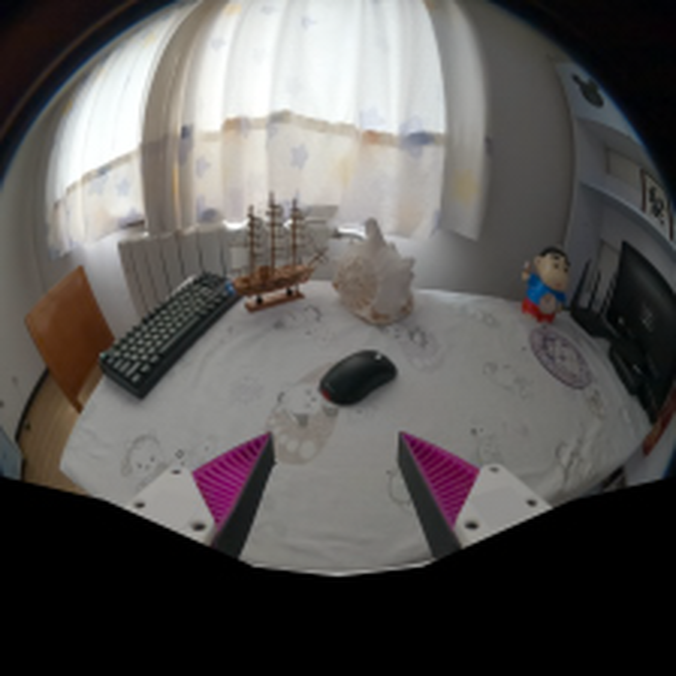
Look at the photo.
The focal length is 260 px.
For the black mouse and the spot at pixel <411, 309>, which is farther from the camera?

The spot at pixel <411, 309>

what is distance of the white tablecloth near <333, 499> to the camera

24.9 cm

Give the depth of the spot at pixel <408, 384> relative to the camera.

40.1 cm

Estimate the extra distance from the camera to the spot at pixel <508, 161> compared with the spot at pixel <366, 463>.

28.7 cm

